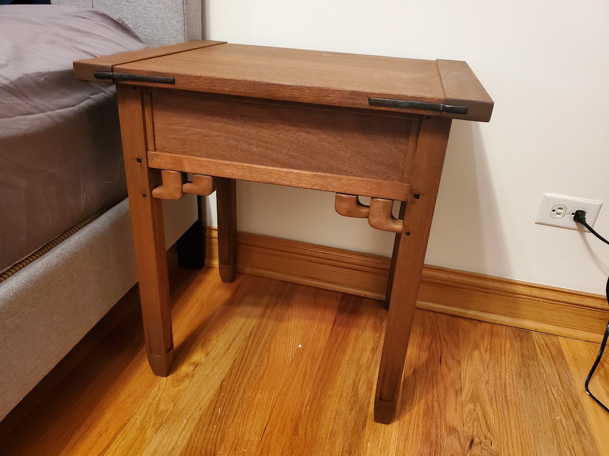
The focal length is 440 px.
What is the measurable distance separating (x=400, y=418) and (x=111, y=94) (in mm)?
777

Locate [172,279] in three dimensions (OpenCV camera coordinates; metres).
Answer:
(-0.35, 0.13, 1.16)

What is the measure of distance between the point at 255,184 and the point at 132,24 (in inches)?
17.2

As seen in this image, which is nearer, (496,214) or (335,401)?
(335,401)

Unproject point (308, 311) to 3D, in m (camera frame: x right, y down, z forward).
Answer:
(0.01, 0.20, 1.07)

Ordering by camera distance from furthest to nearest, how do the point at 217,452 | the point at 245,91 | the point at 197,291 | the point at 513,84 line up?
1. the point at 197,291
2. the point at 513,84
3. the point at 217,452
4. the point at 245,91

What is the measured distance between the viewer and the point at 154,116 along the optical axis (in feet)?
2.15

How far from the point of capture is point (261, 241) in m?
1.16

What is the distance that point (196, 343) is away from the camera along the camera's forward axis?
947 millimetres

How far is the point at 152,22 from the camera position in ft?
3.02

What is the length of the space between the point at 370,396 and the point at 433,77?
22.9 inches

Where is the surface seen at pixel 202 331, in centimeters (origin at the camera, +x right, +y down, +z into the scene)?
(-23, 23, 98)

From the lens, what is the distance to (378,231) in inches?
43.1

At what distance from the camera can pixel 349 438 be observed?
2.49ft

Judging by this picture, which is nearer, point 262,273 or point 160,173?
point 160,173

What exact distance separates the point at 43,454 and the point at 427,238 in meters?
0.68

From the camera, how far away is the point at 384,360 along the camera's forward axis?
0.74 metres

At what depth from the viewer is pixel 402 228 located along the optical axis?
0.64 meters

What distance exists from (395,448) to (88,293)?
0.58 metres

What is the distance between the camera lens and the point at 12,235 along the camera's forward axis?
1.90 feet

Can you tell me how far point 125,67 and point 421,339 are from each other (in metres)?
0.80

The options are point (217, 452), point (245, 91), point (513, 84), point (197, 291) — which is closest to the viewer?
point (245, 91)

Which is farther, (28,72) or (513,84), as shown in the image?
(513,84)
